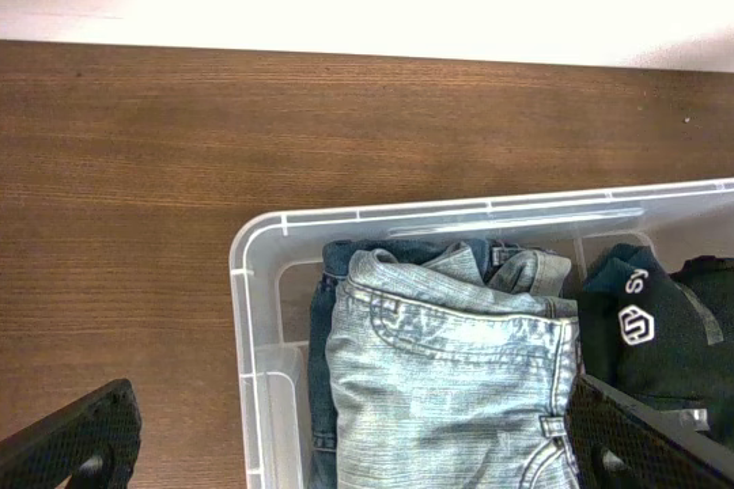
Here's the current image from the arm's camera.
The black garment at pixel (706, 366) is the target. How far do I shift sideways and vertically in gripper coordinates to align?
21.7 centimetres to the right; 11.4 centimetres down
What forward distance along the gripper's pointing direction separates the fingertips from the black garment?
About 14.0 centimetres
